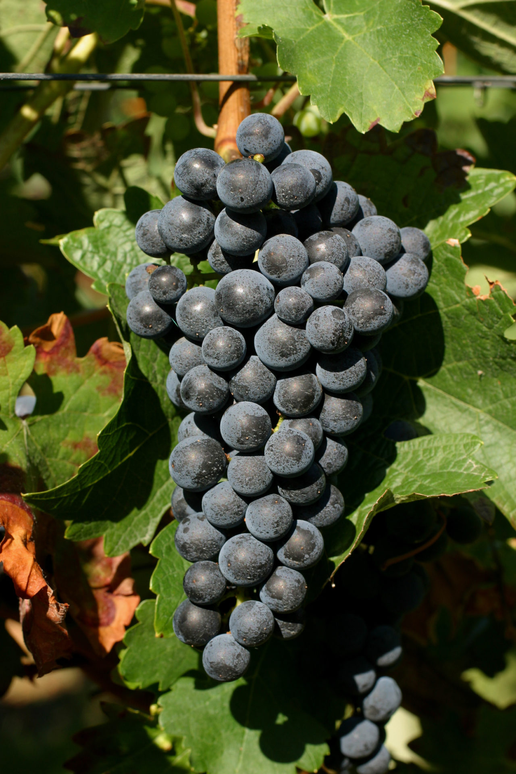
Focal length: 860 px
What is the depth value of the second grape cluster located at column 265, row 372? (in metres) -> 0.238 meters
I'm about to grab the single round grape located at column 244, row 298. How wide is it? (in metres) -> 0.016 meters
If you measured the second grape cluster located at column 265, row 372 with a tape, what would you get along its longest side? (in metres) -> 0.155 meters
